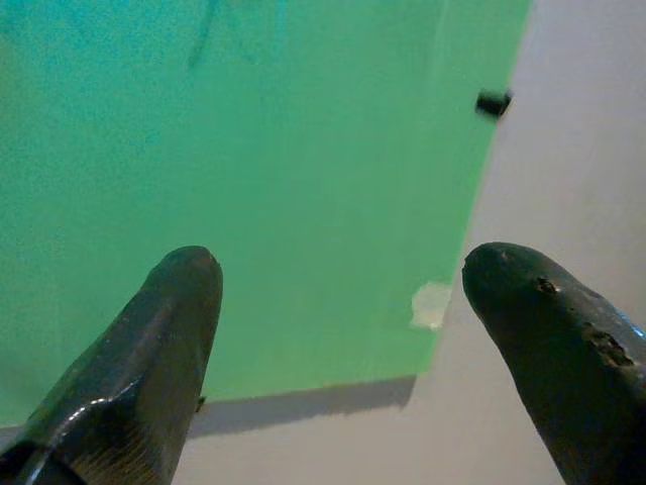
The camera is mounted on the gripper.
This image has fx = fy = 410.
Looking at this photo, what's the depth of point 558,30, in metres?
That's 0.299 m.
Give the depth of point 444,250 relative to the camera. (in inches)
Approximately 12.3 in.
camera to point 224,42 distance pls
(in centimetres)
Close to 21.2 cm.
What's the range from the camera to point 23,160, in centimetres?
Around 19.6 cm.
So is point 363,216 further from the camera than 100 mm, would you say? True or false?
true
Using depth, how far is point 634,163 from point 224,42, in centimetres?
Around 40.0 cm.
